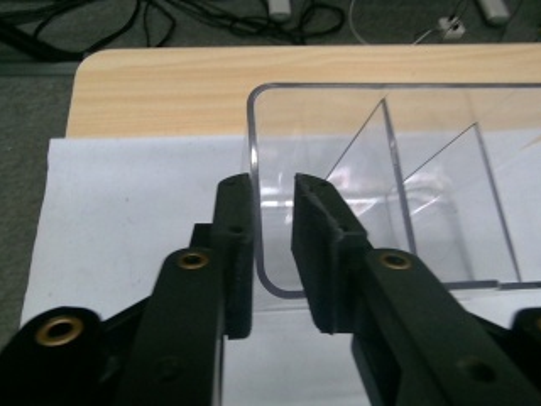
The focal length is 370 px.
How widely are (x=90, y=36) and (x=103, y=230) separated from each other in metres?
1.11

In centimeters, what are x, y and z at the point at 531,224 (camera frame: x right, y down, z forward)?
(15.2, 1.2, 22.2)

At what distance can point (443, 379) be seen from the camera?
4.9 cm

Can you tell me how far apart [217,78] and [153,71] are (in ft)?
0.16

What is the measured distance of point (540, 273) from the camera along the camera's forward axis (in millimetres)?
210

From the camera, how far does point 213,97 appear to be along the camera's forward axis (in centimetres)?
26.4

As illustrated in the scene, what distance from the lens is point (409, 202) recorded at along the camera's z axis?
0.22 m

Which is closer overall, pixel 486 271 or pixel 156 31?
pixel 486 271

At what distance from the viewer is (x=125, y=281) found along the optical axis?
0.18 meters

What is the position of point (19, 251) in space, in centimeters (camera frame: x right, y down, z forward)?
(-58.1, 11.2, 80.7)

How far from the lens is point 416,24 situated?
1201 mm

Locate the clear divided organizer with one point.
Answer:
(398,178)

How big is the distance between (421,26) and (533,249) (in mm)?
1197

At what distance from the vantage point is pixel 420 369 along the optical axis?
0.05m

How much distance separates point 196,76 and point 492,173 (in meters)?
0.21

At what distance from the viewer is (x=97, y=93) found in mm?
256

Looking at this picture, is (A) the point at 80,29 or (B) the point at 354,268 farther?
(A) the point at 80,29

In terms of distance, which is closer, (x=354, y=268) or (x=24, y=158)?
(x=354, y=268)
